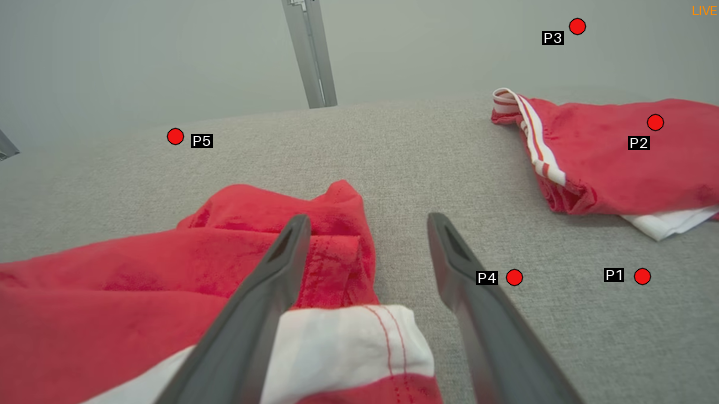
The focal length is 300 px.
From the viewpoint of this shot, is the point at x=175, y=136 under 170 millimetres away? no
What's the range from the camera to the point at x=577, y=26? 534 millimetres
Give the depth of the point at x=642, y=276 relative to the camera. 163 millimetres
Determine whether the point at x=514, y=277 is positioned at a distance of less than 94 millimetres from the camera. no
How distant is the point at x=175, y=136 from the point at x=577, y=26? 706 millimetres
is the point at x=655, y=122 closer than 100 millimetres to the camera no
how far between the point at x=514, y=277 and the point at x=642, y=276 72 millimetres
